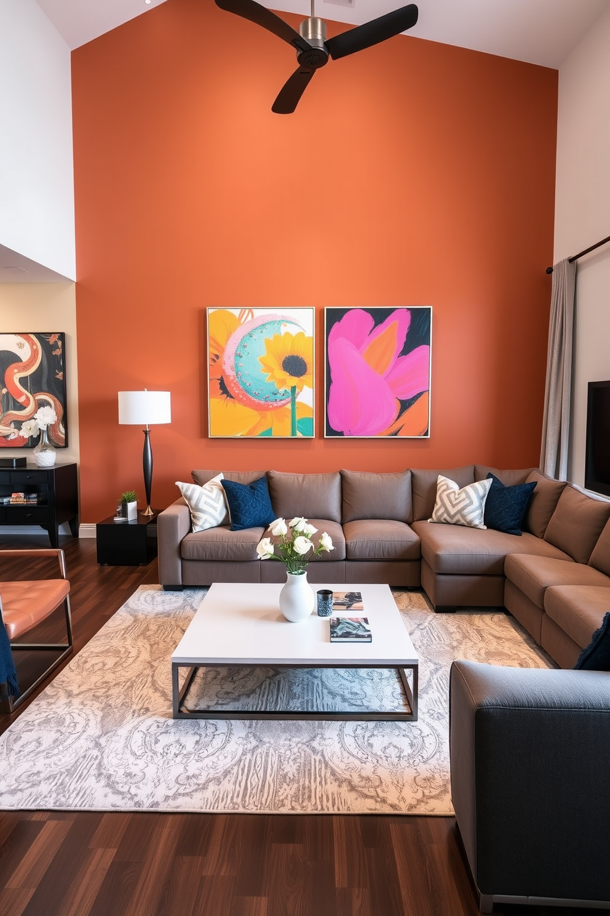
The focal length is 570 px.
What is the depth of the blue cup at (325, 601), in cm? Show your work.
Edges: (324, 589), (324, 617)
True size: about 14.4 cm
Apparent size = 617 - 589 = 28 px
Depth = focal length * true size / apparent size = 570 * 14.4 / 28 = 293.1 cm
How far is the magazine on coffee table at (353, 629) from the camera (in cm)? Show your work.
Edges: (329, 631), (371, 631)
True size: about 19.5 cm
Apparent size = 371 - 329 = 42 px
Depth = focal length * true size / apparent size = 570 * 19.5 / 42 = 264.6 cm
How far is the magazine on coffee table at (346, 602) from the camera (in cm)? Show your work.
Edges: (332, 601), (362, 601)
True size: about 16.2 cm
Apparent size = 362 - 332 = 30 px
Depth = focal length * true size / apparent size = 570 * 16.2 / 30 = 307.8 cm
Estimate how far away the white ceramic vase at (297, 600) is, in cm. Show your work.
Edges: (296, 574), (296, 622)
True size: about 24.2 cm
Apparent size = 622 - 574 = 48 px
Depth = focal length * true size / apparent size = 570 * 24.2 / 48 = 287.4 cm
